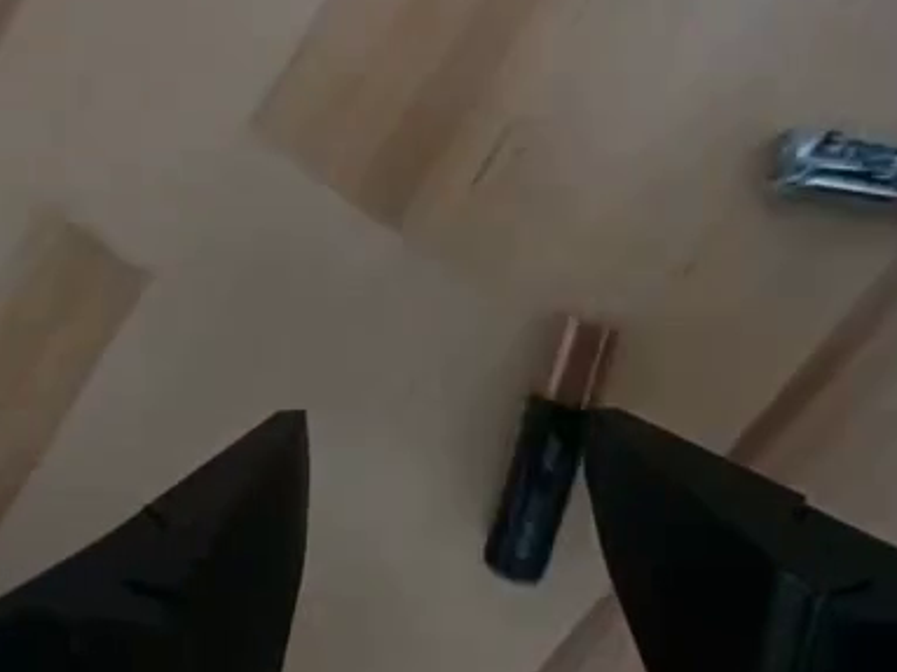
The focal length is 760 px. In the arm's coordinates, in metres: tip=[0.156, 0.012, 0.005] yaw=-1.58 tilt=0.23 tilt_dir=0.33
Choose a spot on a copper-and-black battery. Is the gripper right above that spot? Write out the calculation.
Copper-and-black battery: at (549, 436)
Spot straight below the gripper: (439, 418)
Error right in the image ≈ 0.018 m
Error up in the image ≈ -0.002 m
Image right, in the arm's axes = (cos(yaw), sin(yaw)) = (cos(-1.58), sin(-1.58)) = (-0.009, -1.000)
Image up, in the arm's axes = (-sin(yaw), cos(yaw)) = (1.000, -0.009)
Move = error right × image right + error up × image up = 0.018 × (-0.009, -1.000) + (-0.002) × (1.000, -0.009) = (-0.002, -0.018) m
Goal = tip + move = (0.156, 0.012) + (-0.002, -0.018) = (0.154, -0.006) m
Length of the move = √((-0.002)² + (-0.018)²) = 0.018 m
Lined up (within 0.02 m)? 0.018 < 0.02, so yes
